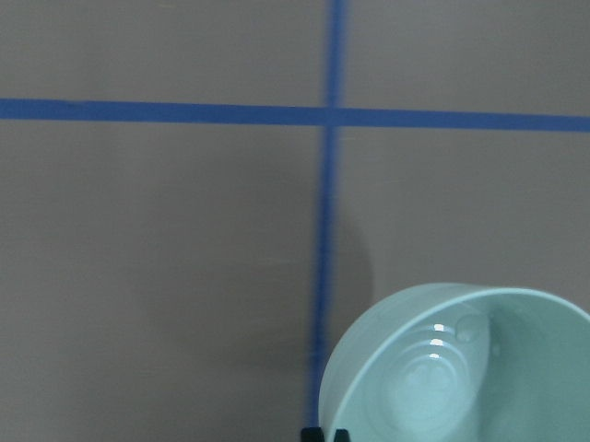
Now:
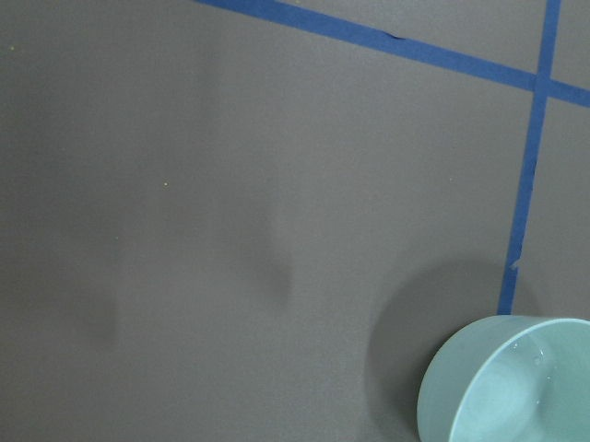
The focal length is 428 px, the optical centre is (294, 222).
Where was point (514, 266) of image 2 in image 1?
out of view
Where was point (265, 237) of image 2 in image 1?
out of view
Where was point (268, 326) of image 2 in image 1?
out of view
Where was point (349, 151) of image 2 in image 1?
out of view
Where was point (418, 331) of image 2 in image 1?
out of view
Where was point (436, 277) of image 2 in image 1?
out of view
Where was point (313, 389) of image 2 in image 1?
out of view
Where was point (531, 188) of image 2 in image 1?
out of view
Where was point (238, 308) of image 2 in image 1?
out of view
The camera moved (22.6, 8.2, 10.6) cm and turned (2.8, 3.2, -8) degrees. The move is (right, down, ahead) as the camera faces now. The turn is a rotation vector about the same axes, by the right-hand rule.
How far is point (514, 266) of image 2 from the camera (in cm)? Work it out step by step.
Match in image 1: out of view, so can't triangulate
Depth ~ 25.1 cm
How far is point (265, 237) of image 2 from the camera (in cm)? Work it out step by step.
Match in image 1: out of view, so can't triangulate
Depth ~ 21.0 cm
